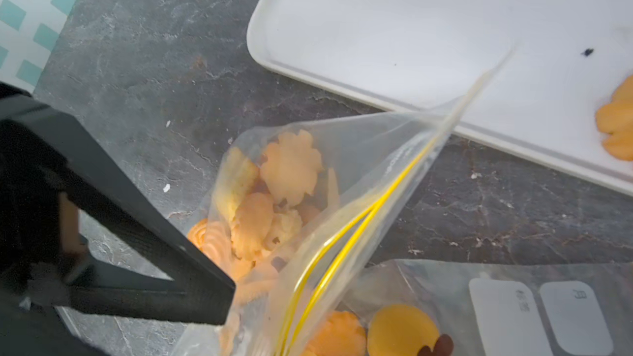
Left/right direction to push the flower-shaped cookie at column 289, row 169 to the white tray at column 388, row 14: right.
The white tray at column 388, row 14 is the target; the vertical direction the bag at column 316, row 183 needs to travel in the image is up.
